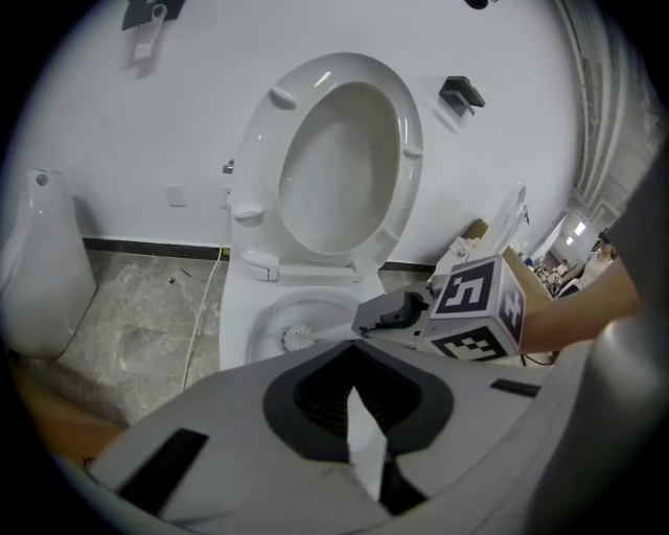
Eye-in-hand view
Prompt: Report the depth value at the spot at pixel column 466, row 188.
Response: 0.759 m

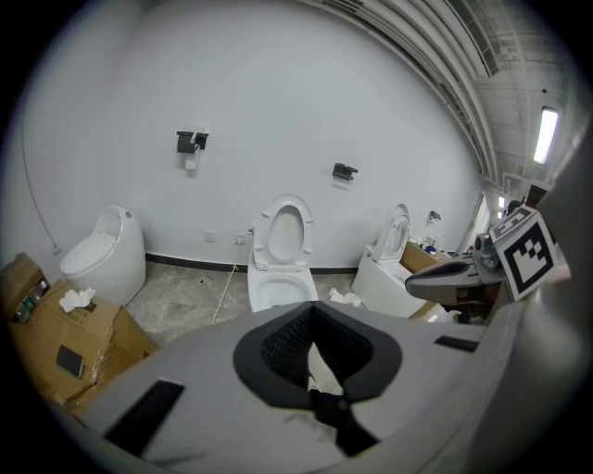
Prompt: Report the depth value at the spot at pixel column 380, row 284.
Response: 1.055 m

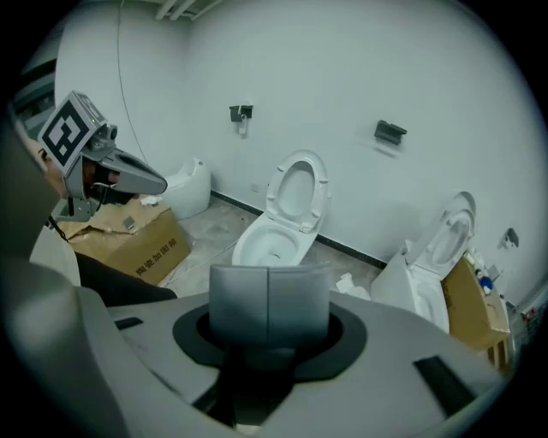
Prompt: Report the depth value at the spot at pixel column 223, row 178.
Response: 1.483 m

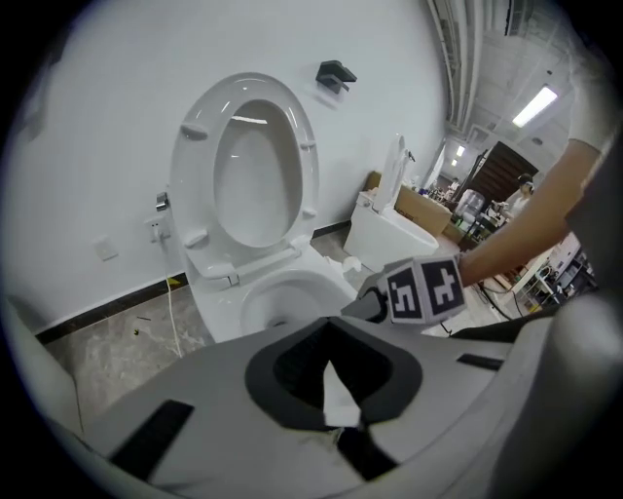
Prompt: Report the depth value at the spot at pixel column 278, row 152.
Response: 0.317 m

